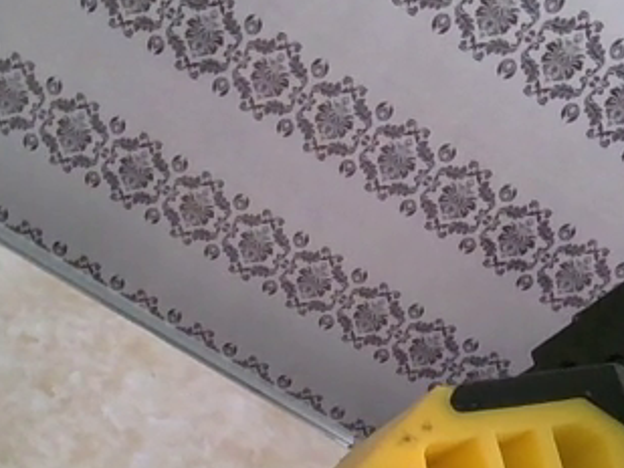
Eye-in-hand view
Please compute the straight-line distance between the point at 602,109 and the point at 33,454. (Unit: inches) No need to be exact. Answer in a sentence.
The real-world distance between the point at 602,109 and the point at 33,454 is approximately 19 inches.
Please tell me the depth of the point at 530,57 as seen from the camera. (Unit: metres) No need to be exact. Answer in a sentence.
In camera coordinates, the point at 530,57 has a depth of 0.60 metres.
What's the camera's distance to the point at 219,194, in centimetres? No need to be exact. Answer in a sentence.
The camera is separated from the point at 219,194 by 69 centimetres.
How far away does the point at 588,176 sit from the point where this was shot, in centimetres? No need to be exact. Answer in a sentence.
The depth of the point at 588,176 is 63 centimetres.
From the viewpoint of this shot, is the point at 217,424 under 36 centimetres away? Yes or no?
No
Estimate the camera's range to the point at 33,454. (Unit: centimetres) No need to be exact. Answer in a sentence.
In this image, the depth of the point at 33,454 is roughly 49 centimetres.
